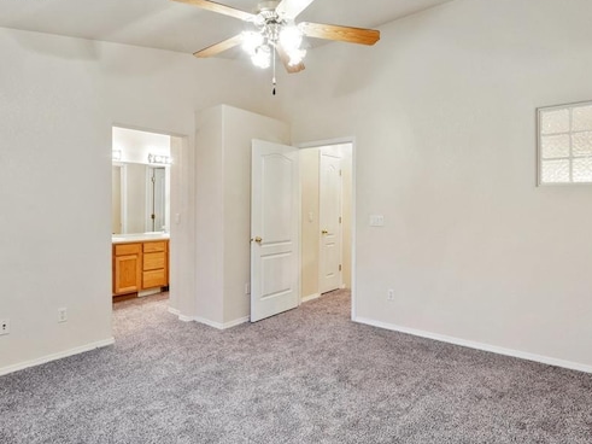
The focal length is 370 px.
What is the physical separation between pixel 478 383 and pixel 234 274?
2.51m

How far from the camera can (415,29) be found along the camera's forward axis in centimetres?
366

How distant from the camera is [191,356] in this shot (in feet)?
10.7

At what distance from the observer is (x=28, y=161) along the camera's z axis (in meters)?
3.04

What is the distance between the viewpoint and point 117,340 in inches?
144

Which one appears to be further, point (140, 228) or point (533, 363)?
point (140, 228)

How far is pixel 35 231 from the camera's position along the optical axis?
3.10 meters

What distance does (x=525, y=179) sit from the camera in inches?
122

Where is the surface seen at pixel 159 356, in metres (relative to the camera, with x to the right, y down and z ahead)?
(-1.19, 1.17, 3.27)

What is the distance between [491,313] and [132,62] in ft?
13.6

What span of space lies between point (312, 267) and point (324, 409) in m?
2.89

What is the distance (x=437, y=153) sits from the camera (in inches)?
141

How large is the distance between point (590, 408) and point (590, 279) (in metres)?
0.97

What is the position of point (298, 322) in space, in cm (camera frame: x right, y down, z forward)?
(3, 112, 416)

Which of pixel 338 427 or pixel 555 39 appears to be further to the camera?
pixel 555 39

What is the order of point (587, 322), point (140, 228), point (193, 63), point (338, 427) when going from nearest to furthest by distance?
1. point (338, 427)
2. point (587, 322)
3. point (193, 63)
4. point (140, 228)

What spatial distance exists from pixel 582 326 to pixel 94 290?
13.7ft

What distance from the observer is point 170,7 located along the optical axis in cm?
301

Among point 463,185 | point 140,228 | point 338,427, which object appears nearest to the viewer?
point 338,427

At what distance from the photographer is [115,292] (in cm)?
500

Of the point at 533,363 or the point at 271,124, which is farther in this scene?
the point at 271,124

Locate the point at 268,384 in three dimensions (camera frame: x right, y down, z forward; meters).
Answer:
(-0.20, 1.18, 2.74)

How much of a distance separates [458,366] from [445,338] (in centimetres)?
58
